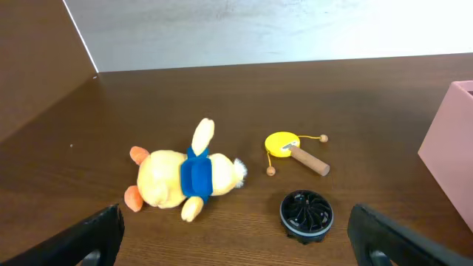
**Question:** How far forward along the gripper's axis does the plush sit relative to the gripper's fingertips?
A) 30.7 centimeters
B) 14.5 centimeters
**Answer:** B

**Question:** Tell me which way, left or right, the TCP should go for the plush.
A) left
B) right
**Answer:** A

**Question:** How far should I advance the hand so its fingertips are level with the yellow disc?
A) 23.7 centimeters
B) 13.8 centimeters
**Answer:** A

